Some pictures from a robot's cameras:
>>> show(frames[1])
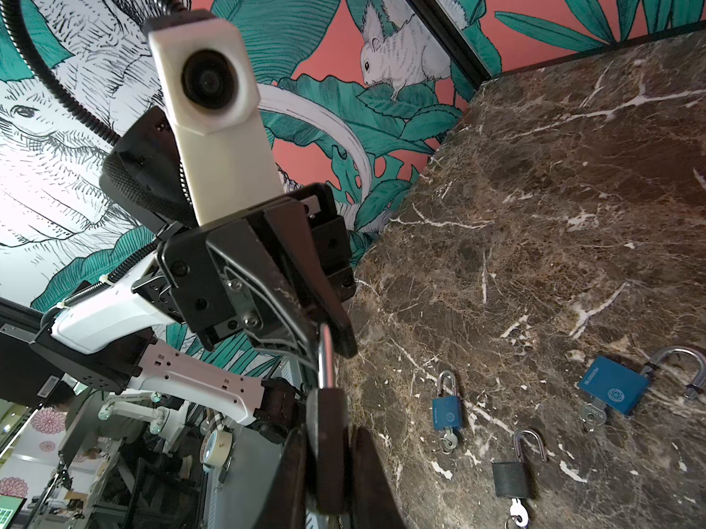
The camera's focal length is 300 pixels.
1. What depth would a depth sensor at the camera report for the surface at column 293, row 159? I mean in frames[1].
0.688 m
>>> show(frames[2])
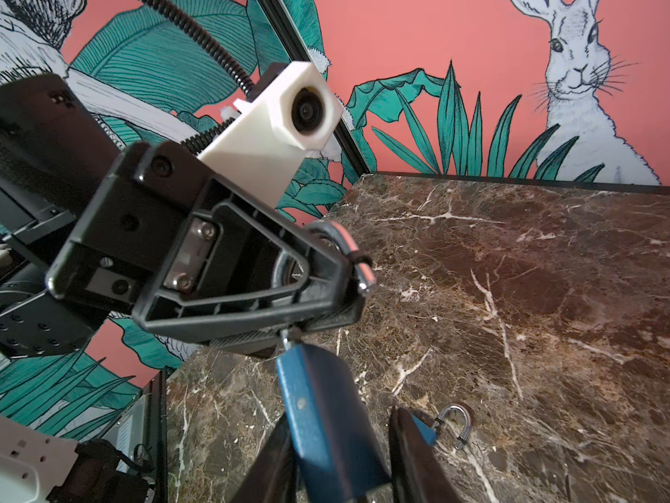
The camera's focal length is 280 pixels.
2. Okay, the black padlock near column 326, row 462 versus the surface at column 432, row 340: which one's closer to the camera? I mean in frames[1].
the black padlock near column 326, row 462
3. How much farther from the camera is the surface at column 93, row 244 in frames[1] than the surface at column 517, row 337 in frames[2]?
0.301 m
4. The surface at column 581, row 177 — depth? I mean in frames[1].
0.420 m
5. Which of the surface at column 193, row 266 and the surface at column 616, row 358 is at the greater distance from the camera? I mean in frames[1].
the surface at column 616, row 358
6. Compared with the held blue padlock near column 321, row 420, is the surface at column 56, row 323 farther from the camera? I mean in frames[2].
yep
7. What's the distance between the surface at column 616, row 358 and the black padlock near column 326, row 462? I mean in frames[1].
0.340 m
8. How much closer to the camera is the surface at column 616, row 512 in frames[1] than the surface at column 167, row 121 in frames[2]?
0.357 m
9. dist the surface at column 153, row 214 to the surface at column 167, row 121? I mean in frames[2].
0.611 m
